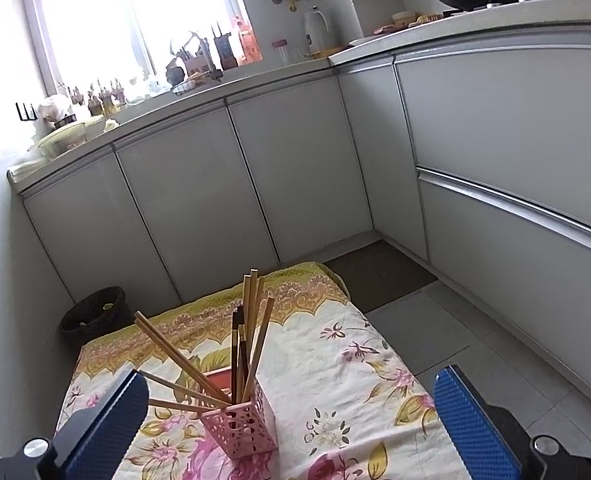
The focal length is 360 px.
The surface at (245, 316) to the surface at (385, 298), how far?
Roughly 0.830 m.

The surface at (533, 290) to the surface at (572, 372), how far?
Roughly 0.206 m.

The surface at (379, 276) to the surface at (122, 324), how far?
Roughly 0.892 m.

